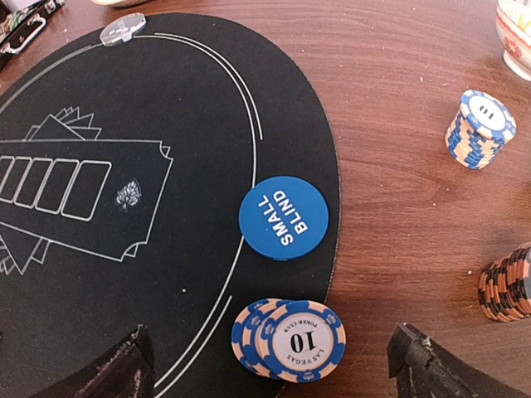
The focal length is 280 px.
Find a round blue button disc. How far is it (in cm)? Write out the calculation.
Pixel: (284, 211)
Opposite edges: (253, 248), (314, 187)
Size in pixels = √((314 - 253)² + (248 - 187)²) = 86 px
Actual size ≈ 4.8 cm
Distance = focal length · actual size / size in pixels = 280 · 4.8 / 86 = 15.6 cm
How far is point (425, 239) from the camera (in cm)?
14.6
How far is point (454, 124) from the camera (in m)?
0.16
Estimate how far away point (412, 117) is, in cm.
18.5
